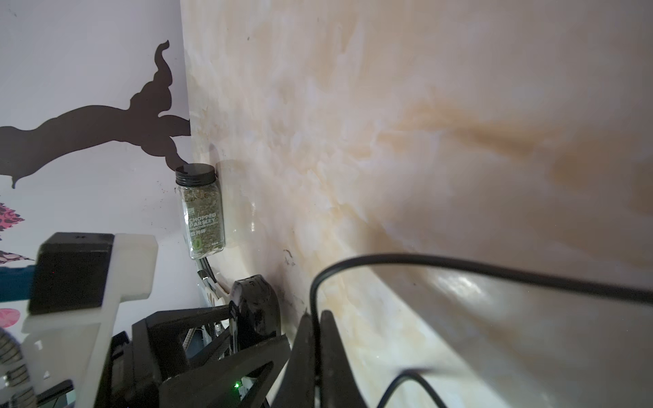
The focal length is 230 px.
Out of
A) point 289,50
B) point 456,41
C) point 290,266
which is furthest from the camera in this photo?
point 290,266

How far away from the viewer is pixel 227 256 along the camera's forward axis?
31.3cm

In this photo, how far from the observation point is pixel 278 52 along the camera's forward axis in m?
0.14

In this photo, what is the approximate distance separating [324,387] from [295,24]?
0.478ft

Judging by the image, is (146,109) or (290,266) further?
(146,109)

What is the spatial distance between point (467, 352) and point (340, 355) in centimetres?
4.6

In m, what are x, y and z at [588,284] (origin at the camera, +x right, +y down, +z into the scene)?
(0.064, 0.020, 0.054)

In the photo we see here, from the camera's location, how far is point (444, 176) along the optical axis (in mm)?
76

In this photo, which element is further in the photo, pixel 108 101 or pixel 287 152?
pixel 108 101

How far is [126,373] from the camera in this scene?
0.14 meters

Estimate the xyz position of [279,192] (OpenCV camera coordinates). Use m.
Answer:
(-0.028, -0.002, 0.167)

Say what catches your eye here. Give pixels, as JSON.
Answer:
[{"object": "thin black cable", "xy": [461, 264]}]

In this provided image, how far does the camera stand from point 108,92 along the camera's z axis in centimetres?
33.4

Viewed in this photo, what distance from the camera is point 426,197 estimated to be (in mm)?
82

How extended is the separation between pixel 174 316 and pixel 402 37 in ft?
0.74

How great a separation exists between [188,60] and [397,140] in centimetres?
32.3

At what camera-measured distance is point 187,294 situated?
1.976 ft

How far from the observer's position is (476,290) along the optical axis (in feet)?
0.24
